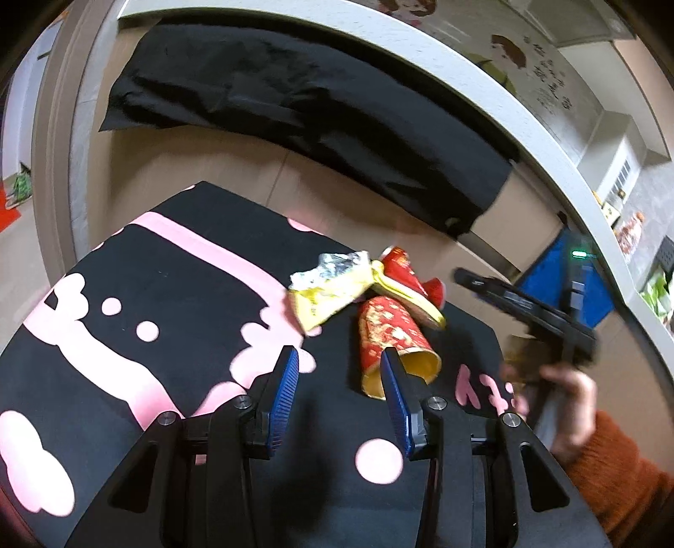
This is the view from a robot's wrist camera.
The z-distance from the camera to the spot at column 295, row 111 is 11 in.
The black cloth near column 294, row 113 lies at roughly 11 in from the camera.
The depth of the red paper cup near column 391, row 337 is 8 in.
